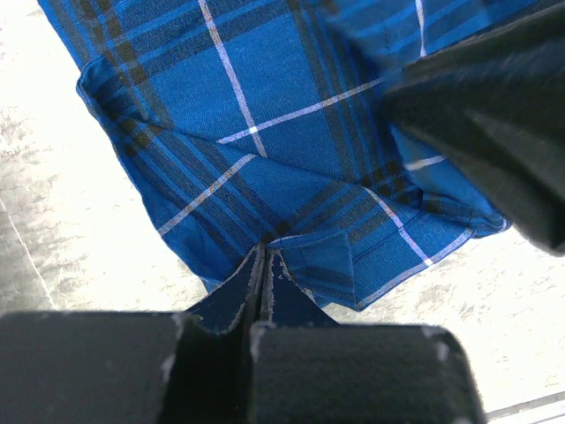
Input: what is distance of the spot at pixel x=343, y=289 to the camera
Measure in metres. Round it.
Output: around 0.18 m
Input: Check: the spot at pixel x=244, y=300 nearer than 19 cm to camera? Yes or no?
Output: yes
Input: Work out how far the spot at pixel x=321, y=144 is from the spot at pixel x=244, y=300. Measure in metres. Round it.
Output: around 0.11 m
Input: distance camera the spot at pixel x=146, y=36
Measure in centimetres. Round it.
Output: around 16 cm
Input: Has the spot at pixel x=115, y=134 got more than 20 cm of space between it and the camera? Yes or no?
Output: no
